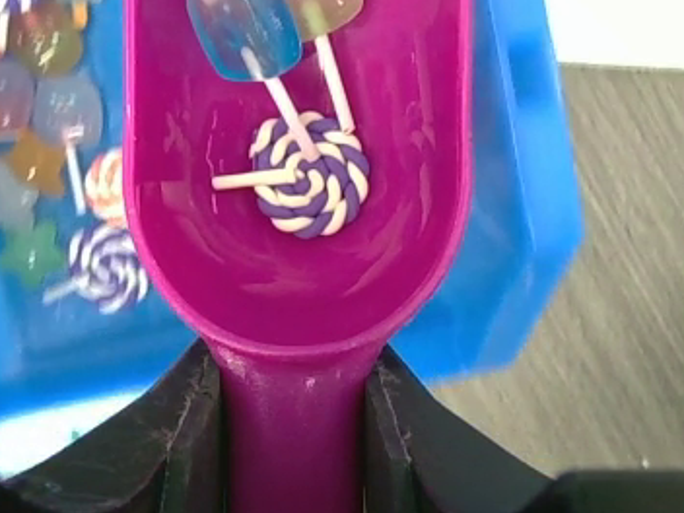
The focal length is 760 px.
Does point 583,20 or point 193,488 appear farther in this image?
point 583,20

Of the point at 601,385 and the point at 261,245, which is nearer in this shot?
the point at 261,245

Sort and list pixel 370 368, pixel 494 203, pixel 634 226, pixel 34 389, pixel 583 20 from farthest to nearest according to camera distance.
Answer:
pixel 634 226 > pixel 583 20 > pixel 34 389 > pixel 494 203 > pixel 370 368

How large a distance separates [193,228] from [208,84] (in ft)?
0.086

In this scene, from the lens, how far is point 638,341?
290mm

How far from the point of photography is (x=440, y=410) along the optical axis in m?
0.105

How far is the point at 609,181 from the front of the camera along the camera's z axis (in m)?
0.279

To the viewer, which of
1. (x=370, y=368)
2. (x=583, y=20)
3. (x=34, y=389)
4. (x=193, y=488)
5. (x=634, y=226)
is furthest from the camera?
(x=634, y=226)

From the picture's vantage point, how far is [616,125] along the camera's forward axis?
27.6 cm

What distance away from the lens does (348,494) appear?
12.2 cm

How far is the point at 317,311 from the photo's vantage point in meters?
0.126

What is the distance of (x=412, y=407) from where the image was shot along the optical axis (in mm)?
106

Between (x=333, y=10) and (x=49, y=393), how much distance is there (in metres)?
0.116

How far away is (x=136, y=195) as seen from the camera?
12.3cm

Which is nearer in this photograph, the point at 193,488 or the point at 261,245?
the point at 193,488

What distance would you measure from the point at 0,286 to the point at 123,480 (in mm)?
131

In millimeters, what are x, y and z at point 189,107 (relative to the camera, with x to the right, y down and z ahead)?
(-27, -26, 135)

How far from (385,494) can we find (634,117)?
22.0 centimetres

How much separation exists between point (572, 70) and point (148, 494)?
9.39 inches

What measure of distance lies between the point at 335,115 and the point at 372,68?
1.1 cm

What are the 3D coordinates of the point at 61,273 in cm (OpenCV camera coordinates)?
(-7.3, 0.4, 19.4)

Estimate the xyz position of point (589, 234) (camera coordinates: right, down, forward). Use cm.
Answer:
(9.0, -0.8, 28.1)

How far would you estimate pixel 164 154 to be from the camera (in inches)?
5.13
